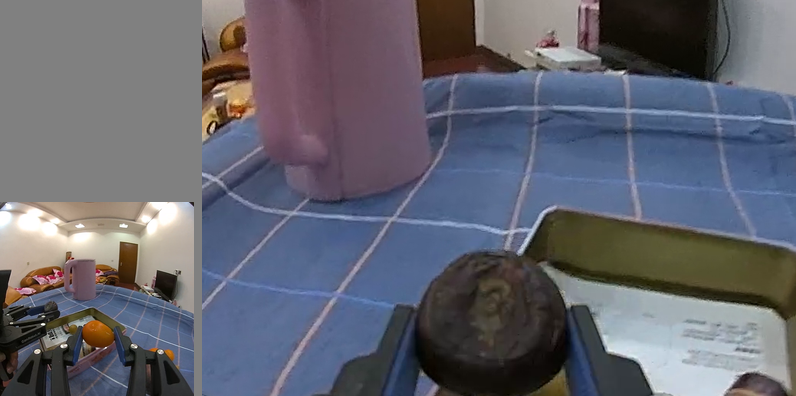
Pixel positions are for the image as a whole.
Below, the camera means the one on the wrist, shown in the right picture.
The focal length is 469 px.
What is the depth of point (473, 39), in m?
4.36
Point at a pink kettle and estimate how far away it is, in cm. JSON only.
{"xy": [340, 68], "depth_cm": 32.8}
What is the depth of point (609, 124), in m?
0.43
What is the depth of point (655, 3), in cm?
167.9
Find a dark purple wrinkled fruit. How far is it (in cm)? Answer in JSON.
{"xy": [491, 326], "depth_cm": 10.4}
